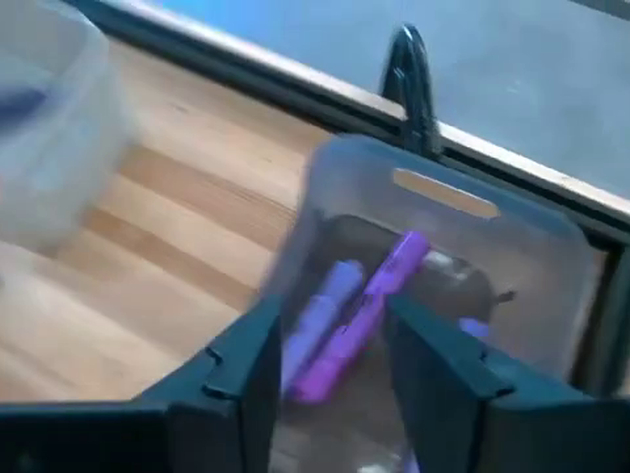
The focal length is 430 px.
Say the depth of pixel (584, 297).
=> 25.3 centimetres
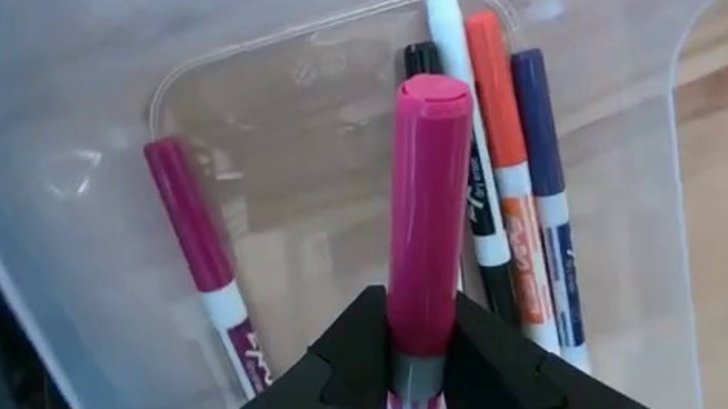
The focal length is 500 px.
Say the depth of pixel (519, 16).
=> 16.2 centimetres
